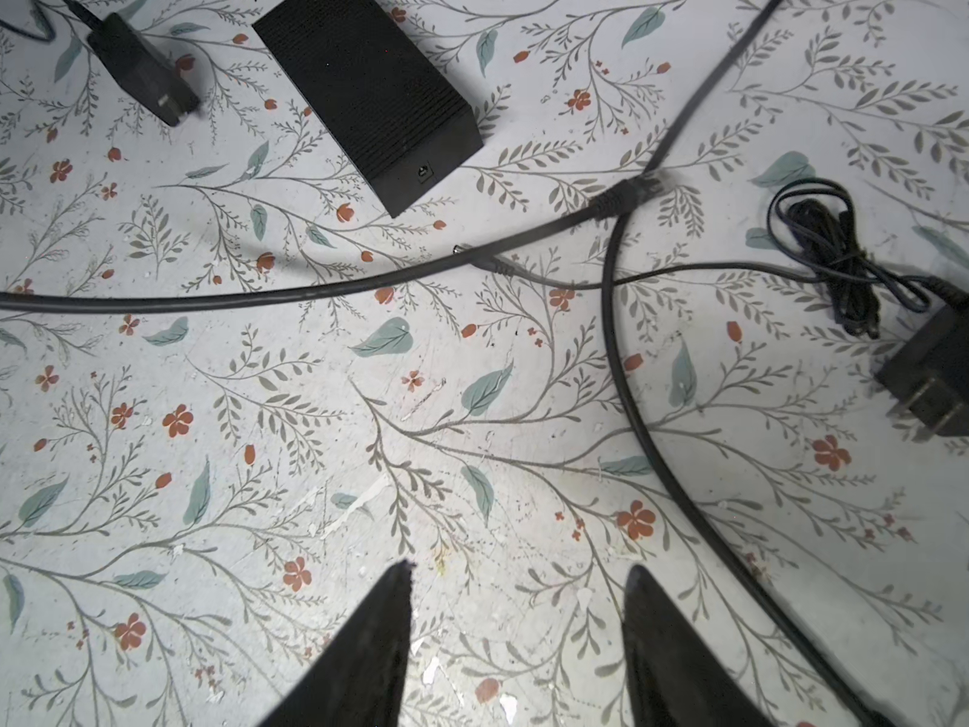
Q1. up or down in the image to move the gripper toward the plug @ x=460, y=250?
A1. up

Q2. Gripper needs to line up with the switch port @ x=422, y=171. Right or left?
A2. left

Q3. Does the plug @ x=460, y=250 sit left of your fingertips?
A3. yes

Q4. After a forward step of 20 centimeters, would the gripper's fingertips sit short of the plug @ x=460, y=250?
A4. no

